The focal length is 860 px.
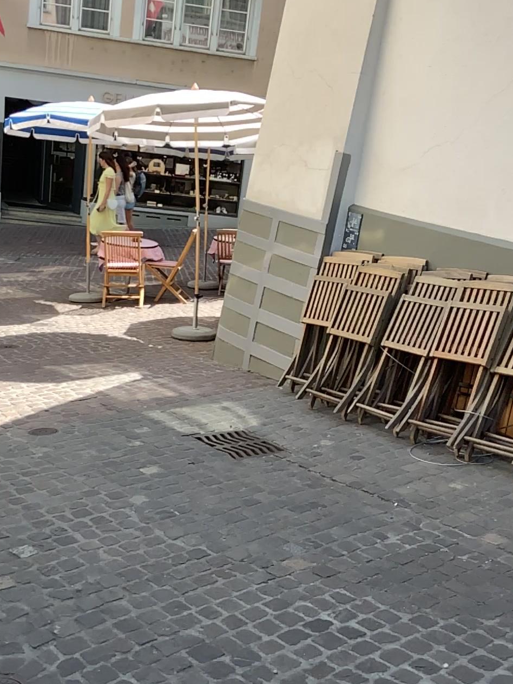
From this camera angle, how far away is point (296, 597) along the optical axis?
3173 millimetres

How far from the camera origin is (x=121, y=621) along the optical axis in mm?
2964

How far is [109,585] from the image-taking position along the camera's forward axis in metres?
3.23

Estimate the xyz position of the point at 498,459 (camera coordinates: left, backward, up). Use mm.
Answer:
(-1354, -4847, -656)

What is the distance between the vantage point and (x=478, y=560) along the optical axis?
354 cm

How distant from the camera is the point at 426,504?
4171mm

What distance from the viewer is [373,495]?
4262 mm

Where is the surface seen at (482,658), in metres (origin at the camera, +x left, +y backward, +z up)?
(-0.72, -2.77, -1.01)

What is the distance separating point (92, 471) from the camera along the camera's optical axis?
4462 mm

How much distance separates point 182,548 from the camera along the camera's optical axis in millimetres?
3574

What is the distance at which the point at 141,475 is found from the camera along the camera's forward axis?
4.43 meters
